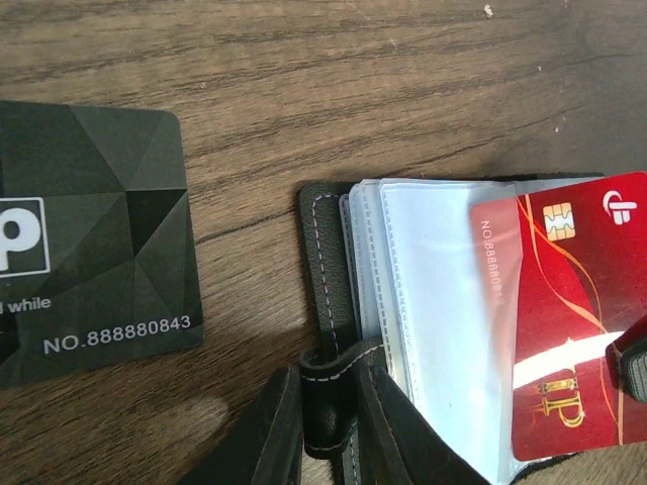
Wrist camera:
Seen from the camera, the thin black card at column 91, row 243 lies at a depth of 80 mm.
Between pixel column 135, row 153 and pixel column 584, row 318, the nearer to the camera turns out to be pixel column 135, row 153.
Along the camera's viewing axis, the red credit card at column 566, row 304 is 123 mm out.
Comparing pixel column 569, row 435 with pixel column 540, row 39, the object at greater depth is pixel column 540, row 39.
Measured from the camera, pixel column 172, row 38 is 94 mm away.
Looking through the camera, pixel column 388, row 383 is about 80 mm away.
